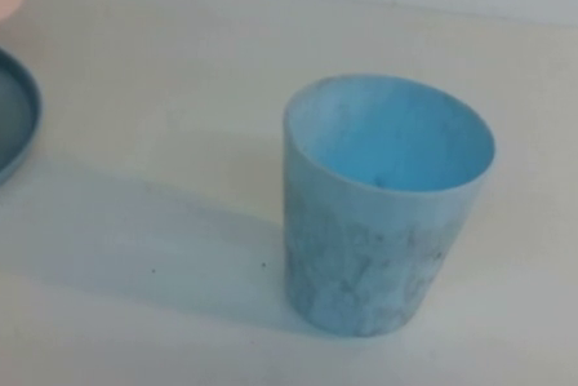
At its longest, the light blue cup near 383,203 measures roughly 4 inches.
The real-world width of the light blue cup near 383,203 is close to 3 inches.
